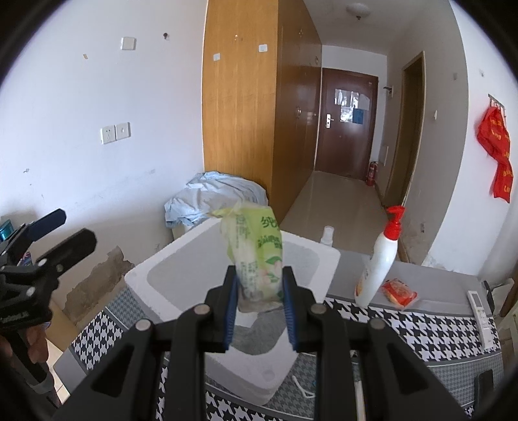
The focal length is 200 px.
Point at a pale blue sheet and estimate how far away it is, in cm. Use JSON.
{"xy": [214, 198], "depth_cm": 126.4}
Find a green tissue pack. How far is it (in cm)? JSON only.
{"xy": [257, 259], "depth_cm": 11.7}
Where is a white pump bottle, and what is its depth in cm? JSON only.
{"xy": [379, 269], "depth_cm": 27.4}
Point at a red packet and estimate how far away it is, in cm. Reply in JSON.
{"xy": [400, 293], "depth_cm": 31.0}
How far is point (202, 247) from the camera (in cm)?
24.7
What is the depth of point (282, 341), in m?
0.13
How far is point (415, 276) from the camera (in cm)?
37.3
